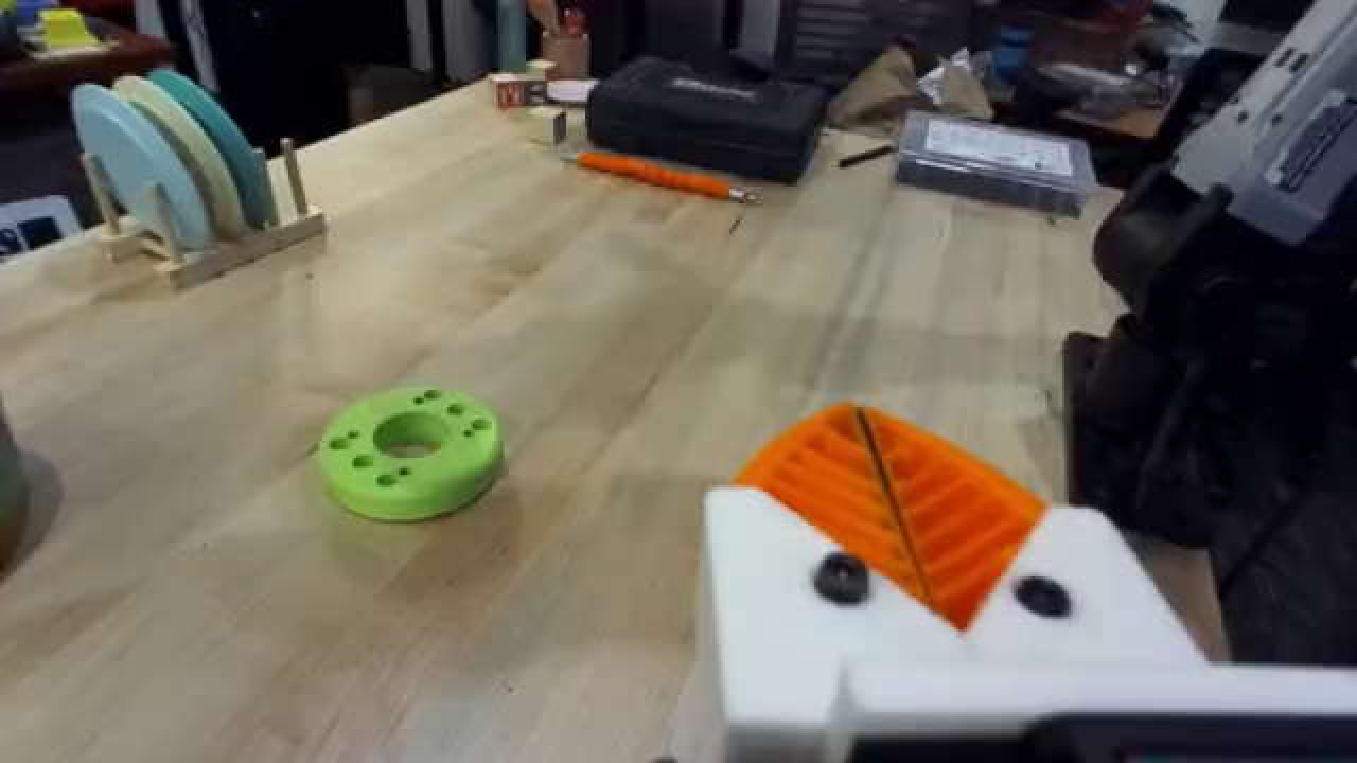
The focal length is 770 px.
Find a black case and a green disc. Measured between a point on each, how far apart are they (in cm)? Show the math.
Black case: at (732, 126), depth ≈ 75.7 cm
Green disc: at (412, 448), depth ≈ 40.7 cm
Gap in the image plane ≈ 34.9 cm
Depth gap = 75.7 − 40.7 = 35.0 cm
Total distance = √(gap in the image plane² + depth gap²) = √(34.9² + 35.0²) = 49.4 cm
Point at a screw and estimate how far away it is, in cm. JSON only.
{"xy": [851, 592], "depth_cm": 10.7}
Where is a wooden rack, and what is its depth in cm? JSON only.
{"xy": [134, 236], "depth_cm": 54.7}
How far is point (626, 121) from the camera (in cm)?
78.6
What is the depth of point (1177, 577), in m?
0.39
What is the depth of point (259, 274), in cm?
54.7
